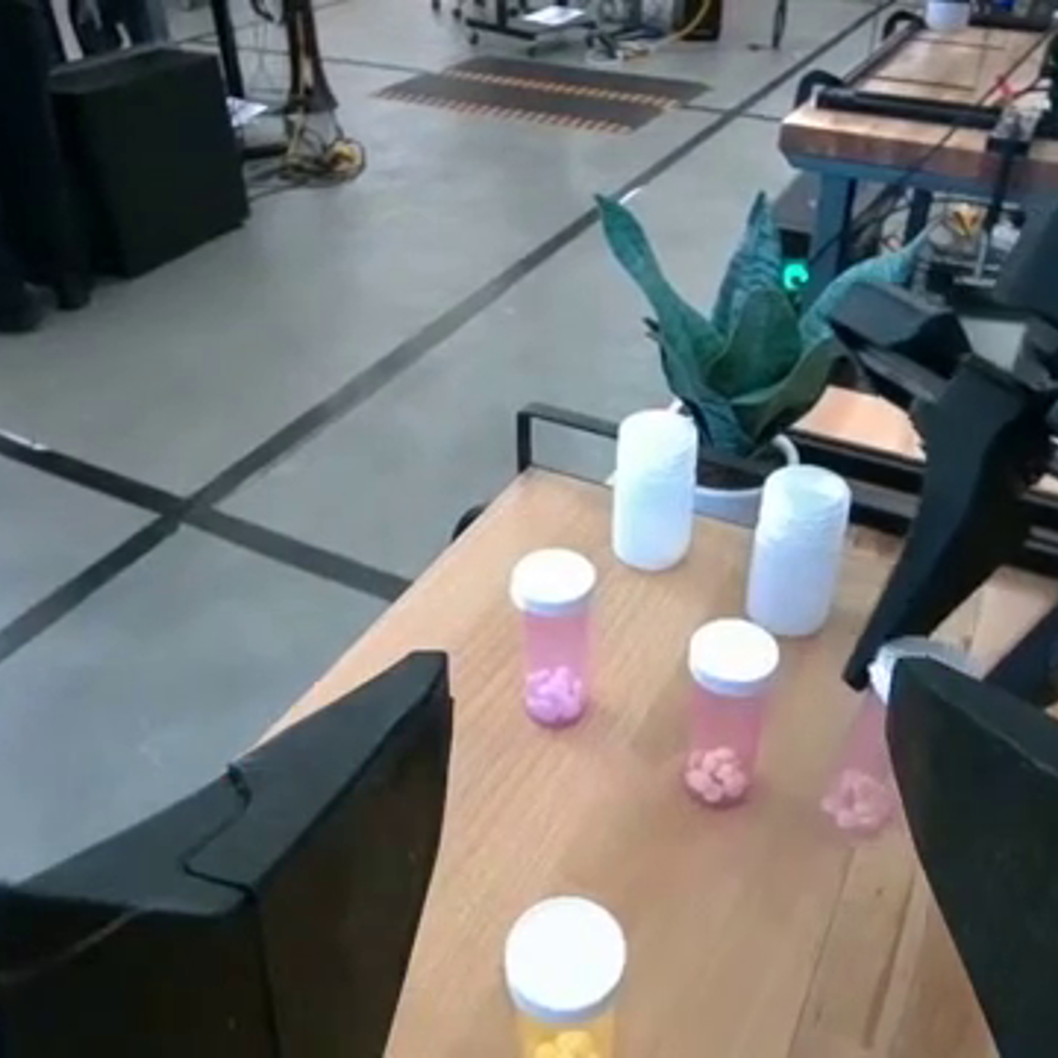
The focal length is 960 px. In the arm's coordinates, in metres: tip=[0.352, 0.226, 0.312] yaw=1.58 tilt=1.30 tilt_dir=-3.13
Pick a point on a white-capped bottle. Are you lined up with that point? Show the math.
White-capped bottle: pixel (659, 442)
Going straight down, the gripper lands: below the picture
Error right in the picture ≈ 0.011 m
Error up in the picture ≈ 0.246 m
Picture right, in the arm's axes = (cos(yaw), sin(yaw)) = (cos(1.58), sin(1.58)) = (-0.009, 1.000)
Picture up, in the arm's axes = (-sin(yaw), cos(yaw)) = (-1.000, -0.009)
Move = error right × picture right + error up × picture up = 0.011 × (-0.009, 1.000) + 0.246 × (-1.000, -0.009) = (-0.246, 0.009) m
New position = tip + move = (0.352, 0.226) + (-0.246, 0.009) = (0.106, 0.235) m
Distance to move = √((-0.246)² + 0.009²) = 0.246 m
Lined up (within 0.02 m)? 0.246 ≥ 0.02, so no
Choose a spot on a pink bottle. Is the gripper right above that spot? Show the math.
Pink bottle: pixel (730, 648)
Going straight down, the gripper lands: below the picture
Error right in the picture ≈ 0.027 m
Error up in the picture ≈ 0.134 m
Picture right, in the arm's axes = (cos(yaw), sin(yaw)) = (cos(1.58), sin(1.58)) = (-0.009, 1.000)
Picture up, in the arm's axes = (-sin(yaw), cos(yaw)) = (-1.000, -0.009)
Move = error right × picture right + error up × picture up = 0.027 × (-0.009, 1.000) + 0.134 × (-1.000, -0.009) = (-0.134, 0.026) m
New position = tip + move = (0.352, 0.226) + (-0.134, 0.026) = (0.218, 0.252) m
Distance to move = √((-0.134)² + 0.026²) = 0.136 m
Lined up (within 0.02 m)? 0.136 ≥ 0.02, so no
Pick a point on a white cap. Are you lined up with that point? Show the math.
White cap: pixel (568, 950)
Going straight down, the gripper lands: below the picture
Error right in the picture ≈ -0.018 m
Error up in the picture ≈ 0.038 m
Picture right, in the arm's axes = (cos(yaw), sin(yaw)) = (cos(1.58), sin(1.58)) = (-0.009, 1.000)
Picture up, in the arm's axes = (-sin(yaw), cos(yaw)) = (-1.000, -0.009)
Move = error right × picture right + error up × picture up = -0.018 × (-0.009, 1.000) + 0.038 × (-1.000, -0.009) = (-0.038, -0.018) m
New position = tip + move = (0.352, 0.226) + (-0.038, -0.018) = (0.314, 0.208) m
Distance to move = √((-0.038)² + (-0.018)²) = 0.042 m
Lined up (within 0.02 m)? 0.042 ≥ 0.02, so no
